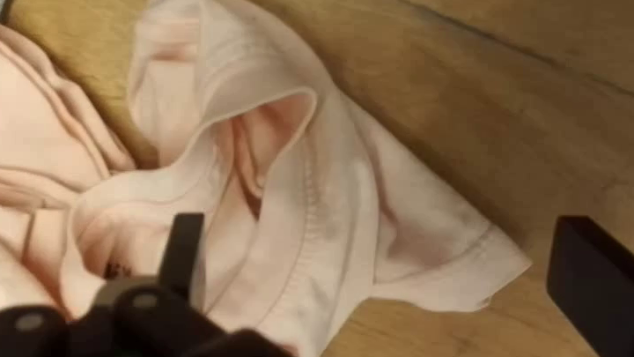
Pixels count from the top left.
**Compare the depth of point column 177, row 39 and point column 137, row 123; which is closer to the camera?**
Point column 177, row 39

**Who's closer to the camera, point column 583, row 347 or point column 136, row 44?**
Point column 136, row 44

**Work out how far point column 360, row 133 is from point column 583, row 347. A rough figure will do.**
5 in

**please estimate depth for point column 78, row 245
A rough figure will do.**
9 in

